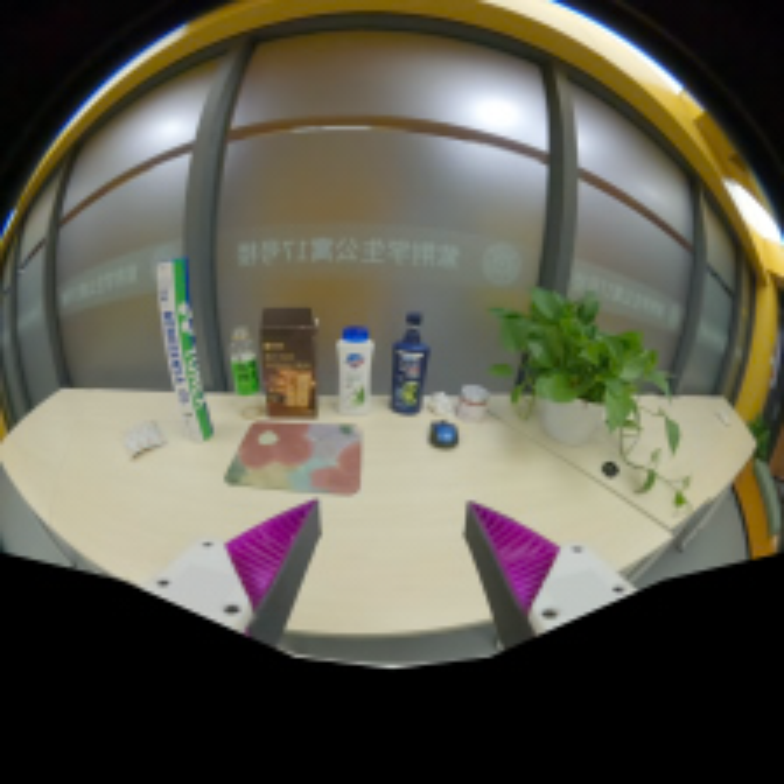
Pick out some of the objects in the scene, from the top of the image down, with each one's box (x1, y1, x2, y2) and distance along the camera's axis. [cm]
- shuttlecock tube: [158, 259, 214, 441]; 39.8 cm
- potted green plant: [490, 287, 690, 508]; 54.4 cm
- brown box: [259, 308, 318, 416]; 59.2 cm
- dark blue pump bottle: [392, 312, 430, 416]; 66.3 cm
- white bottle: [336, 326, 374, 416]; 64.4 cm
- green labeled bottle: [231, 326, 259, 396]; 60.1 cm
- white jar: [455, 385, 490, 424]; 69.3 cm
- crumpled white tissue: [427, 392, 455, 416]; 73.8 cm
- black computer mouse: [430, 420, 458, 448]; 61.7 cm
- floral mouse pad: [224, 424, 360, 494]; 55.5 cm

